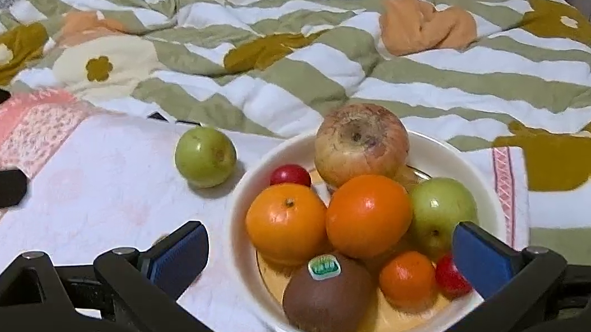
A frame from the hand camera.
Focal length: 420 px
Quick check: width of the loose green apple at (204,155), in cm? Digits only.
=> 5.3
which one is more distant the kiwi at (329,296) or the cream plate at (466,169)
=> cream plate
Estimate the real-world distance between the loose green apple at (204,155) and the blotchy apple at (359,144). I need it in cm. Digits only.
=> 12.9
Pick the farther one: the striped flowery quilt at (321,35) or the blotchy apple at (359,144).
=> striped flowery quilt
